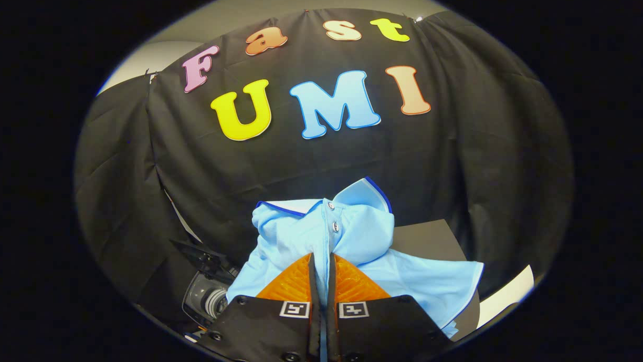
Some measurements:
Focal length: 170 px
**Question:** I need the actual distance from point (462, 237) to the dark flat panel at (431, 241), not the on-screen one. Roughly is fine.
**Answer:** 773 mm

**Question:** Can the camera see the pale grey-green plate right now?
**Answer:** no

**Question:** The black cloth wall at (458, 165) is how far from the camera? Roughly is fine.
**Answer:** 683 mm

